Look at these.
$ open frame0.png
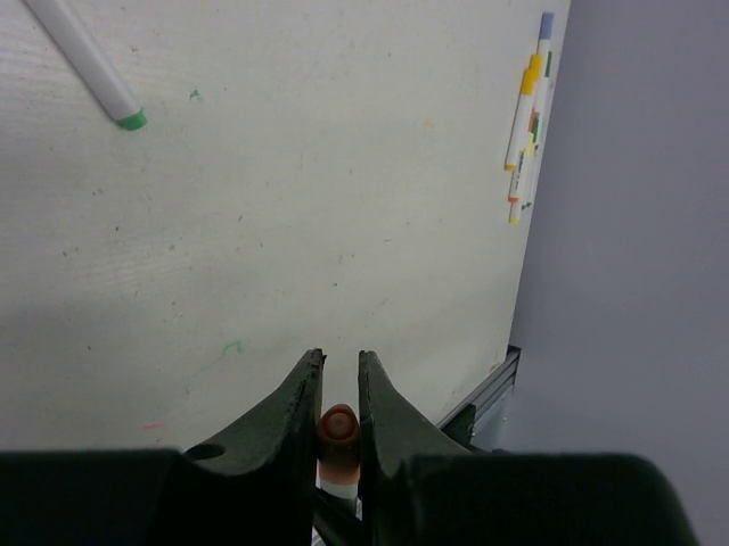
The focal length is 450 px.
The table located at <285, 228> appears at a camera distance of 0.29m.
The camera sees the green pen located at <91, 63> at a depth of 0.17m.
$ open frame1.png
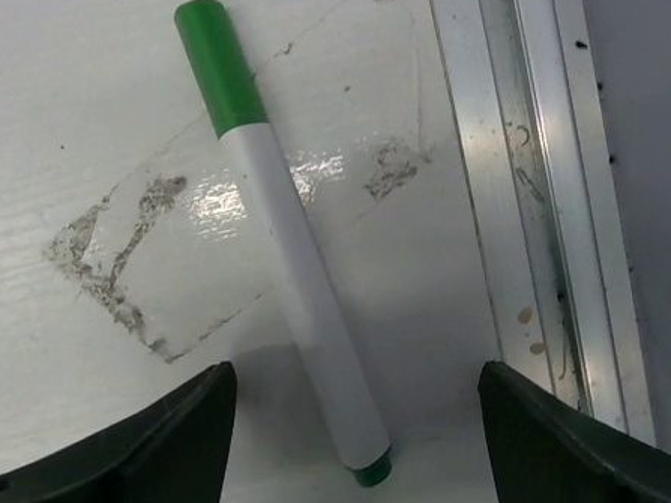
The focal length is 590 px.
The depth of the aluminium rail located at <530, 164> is 0.15m.
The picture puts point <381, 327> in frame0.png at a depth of 0.41m.
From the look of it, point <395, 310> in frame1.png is 0.15m from the camera.
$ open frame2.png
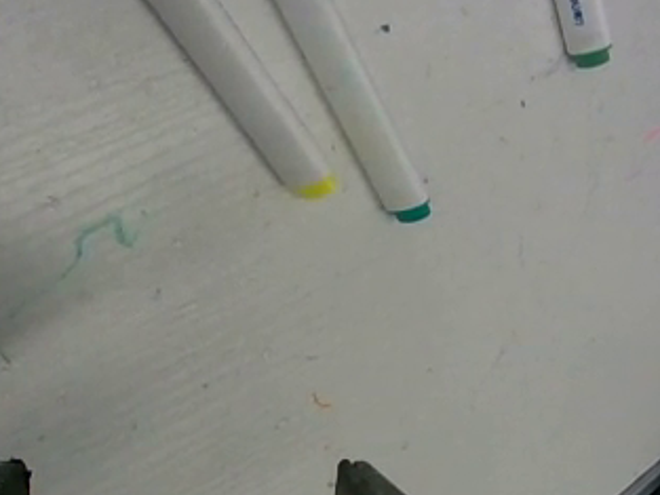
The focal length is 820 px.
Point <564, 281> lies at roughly 0.32m from the camera.
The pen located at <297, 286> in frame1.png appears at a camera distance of 0.15m.
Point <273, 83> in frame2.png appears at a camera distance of 0.21m.
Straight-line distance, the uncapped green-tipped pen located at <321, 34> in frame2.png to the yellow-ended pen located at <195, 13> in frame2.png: 0.04m.
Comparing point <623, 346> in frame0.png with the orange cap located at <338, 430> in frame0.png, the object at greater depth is point <623, 346> in frame0.png.
